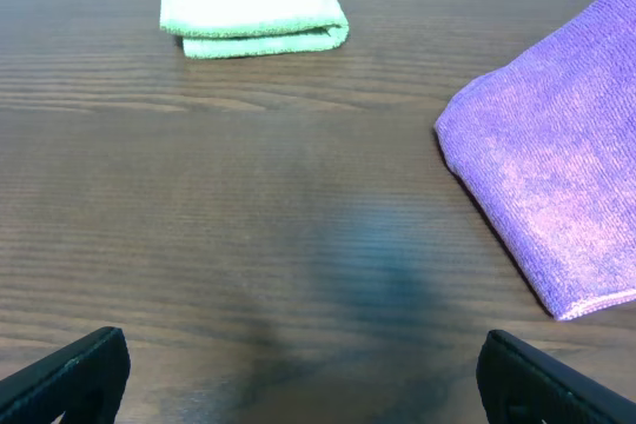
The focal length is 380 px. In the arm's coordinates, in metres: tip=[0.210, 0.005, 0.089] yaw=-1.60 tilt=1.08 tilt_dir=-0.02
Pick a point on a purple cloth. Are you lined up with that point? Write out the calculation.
Purple cloth: pixel (554, 127)
Going straight down, the gripper lands at: (301, 410)
Error right in the picture ≈ 0.157 m
Error up in the picture ≈ 0.152 m
Picture right, in the arm's axes = (cos(yaw), sin(yaw)) = (cos(-1.60), sin(-1.60)) = (-0.029, -1.000)
Picture up, in the arm's axes = (-sin(yaw), cos(yaw)) = (1.000, -0.029)
Move = error right * picture right + error up * picture up = 0.157 * (-0.029, -1.000) + 0.152 * (1.000, -0.029) = (0.147, -0.161) m
Target = tip + move = (0.210, 0.005) + (0.147, -0.161) = (0.357, -0.156) m
Length of the move = sqrt(0.147^2 + (-0.161)^2) = 0.218 m
Lined up (within 0.02 m)? 0.218 >= 0.02, so no
